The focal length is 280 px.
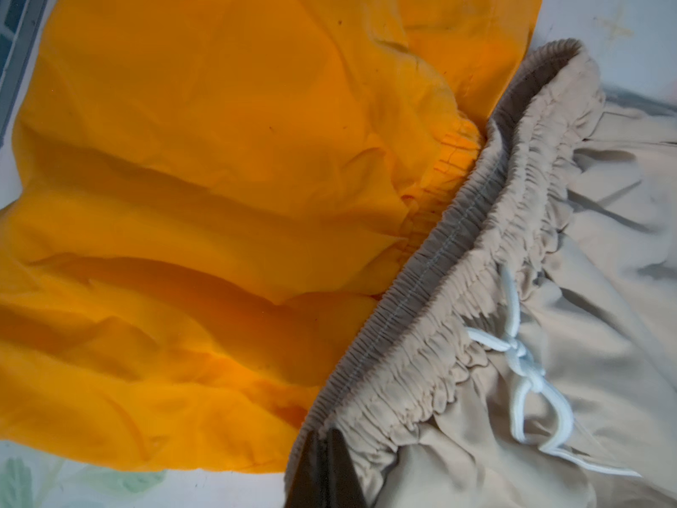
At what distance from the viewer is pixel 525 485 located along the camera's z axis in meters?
0.154

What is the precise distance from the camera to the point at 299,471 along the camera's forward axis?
0.227ft

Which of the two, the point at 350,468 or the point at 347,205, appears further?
the point at 347,205

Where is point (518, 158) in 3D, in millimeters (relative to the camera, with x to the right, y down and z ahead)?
(92, -45, 154)

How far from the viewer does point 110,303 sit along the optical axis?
0.463 feet

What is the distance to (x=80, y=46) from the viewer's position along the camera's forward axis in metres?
0.161

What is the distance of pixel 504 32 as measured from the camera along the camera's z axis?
0.182 metres

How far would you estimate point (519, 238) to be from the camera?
0.487 ft

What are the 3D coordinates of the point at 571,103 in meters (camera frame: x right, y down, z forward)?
(0.130, -0.078, 0.173)

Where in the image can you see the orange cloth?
(190, 220)

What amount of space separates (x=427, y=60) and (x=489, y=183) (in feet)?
0.267

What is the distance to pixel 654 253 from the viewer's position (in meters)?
0.198

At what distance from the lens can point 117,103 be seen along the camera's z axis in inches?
6.43

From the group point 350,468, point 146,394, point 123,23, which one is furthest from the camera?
point 123,23

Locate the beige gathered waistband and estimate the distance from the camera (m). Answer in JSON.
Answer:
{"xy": [476, 263], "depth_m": 0.138}

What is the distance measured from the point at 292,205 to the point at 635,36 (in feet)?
0.871

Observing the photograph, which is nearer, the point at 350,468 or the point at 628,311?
the point at 350,468

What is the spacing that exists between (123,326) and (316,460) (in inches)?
5.20

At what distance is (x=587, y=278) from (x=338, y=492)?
192 millimetres
